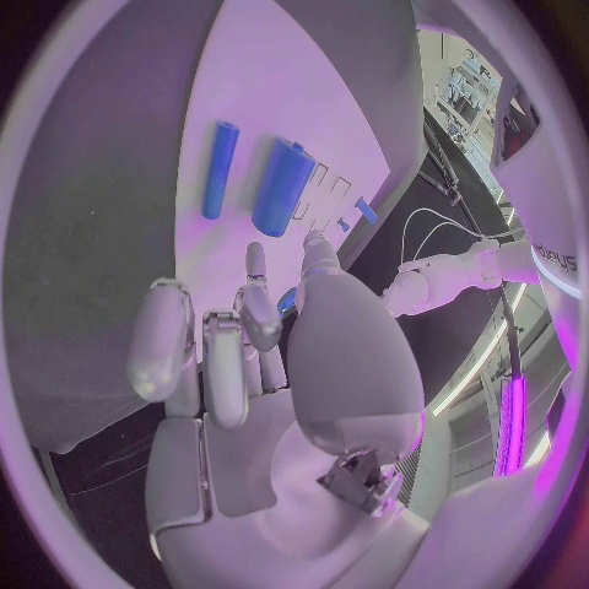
Q1. pixel (210,177) vs pixel (257,212), which is further away
A1. Pixel (257,212)

Q2. Identify the one closer to the camera: pixel (350,177) or pixel (225,134).
A2. Pixel (225,134)

Q3. Along the optical axis, what's the offset from pixel (232,285) to pixel (392,301)?
A3. About 15.6 cm

